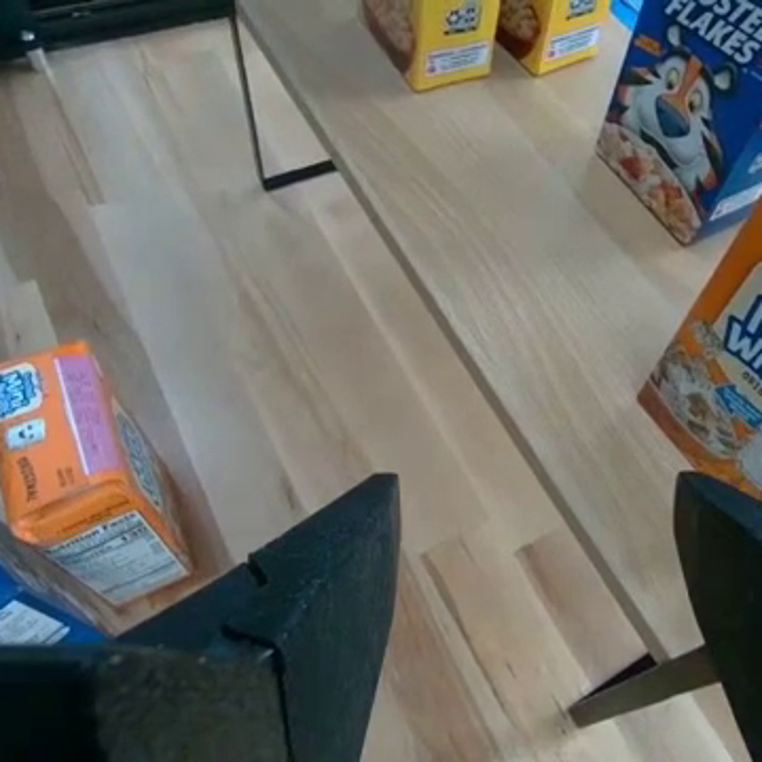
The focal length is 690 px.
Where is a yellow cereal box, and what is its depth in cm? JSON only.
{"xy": [432, 32], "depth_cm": 31.5}
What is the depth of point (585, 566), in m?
0.384
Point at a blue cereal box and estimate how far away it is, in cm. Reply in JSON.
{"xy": [737, 62], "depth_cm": 24.9}
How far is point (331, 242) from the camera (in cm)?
47.8
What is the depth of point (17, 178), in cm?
46.9
